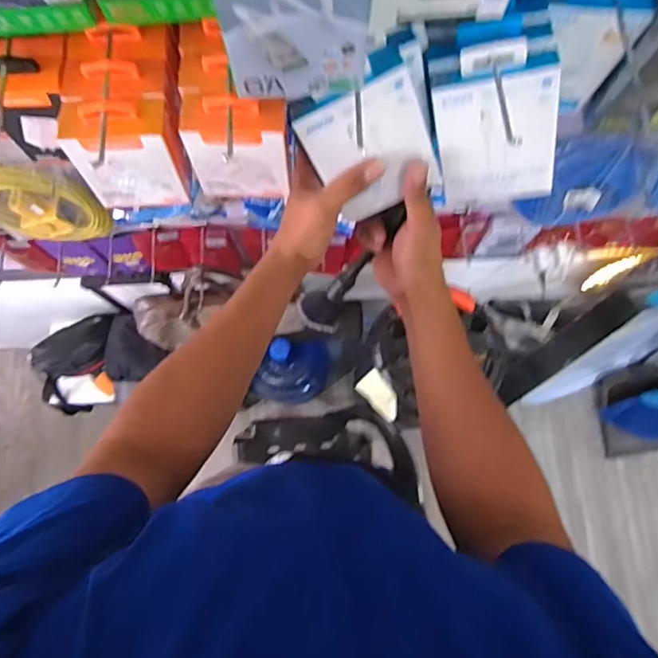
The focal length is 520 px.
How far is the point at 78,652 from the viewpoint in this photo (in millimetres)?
204

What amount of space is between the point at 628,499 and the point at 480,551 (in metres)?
1.598

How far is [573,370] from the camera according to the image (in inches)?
69.53

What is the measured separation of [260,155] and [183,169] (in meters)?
0.071

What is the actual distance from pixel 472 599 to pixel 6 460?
6.141 feet

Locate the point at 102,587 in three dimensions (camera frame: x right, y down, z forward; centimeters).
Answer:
(-10.2, 11.7, 23.6)

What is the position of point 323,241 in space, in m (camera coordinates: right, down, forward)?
(-0.005, -0.083, 0.493)

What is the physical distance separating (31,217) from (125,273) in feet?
0.988

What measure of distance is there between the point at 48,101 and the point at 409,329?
1.237 ft

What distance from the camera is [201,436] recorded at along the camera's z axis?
468 mm

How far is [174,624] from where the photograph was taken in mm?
219

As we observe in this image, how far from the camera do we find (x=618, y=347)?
172.0cm

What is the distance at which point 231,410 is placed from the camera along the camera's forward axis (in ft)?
1.608

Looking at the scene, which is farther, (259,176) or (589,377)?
(589,377)

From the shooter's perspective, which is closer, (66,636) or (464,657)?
(66,636)

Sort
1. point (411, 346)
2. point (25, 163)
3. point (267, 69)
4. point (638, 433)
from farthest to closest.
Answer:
point (638, 433)
point (25, 163)
point (411, 346)
point (267, 69)

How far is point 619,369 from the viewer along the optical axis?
5.702 ft

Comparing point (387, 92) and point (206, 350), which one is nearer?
point (387, 92)

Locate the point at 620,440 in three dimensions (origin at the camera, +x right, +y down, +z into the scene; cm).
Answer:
(97.0, 36.9, 174.8)

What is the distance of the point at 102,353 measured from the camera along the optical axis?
134.2 centimetres

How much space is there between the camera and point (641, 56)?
18.18 inches

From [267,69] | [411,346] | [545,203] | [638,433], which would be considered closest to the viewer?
[267,69]

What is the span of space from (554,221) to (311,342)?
2.570ft
